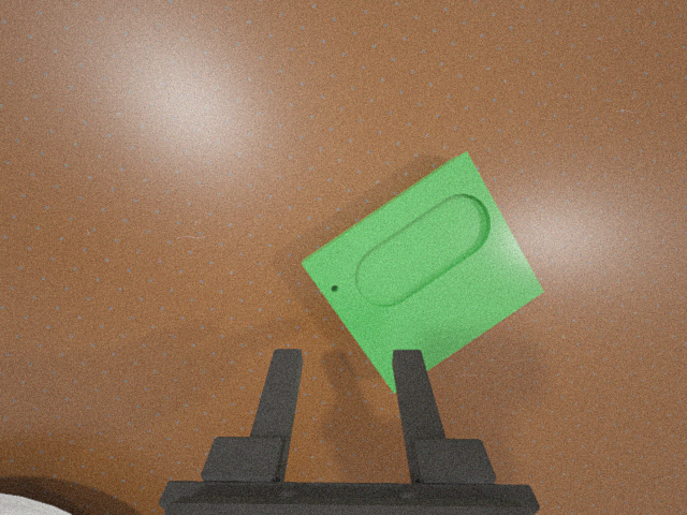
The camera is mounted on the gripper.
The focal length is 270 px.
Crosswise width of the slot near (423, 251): 3.8 centimetres
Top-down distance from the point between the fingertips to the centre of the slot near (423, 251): 6.8 centimetres
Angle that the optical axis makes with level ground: 81°
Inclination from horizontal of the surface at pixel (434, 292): 0°
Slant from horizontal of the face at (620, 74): 0°
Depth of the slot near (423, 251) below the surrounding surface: 0.4 centimetres
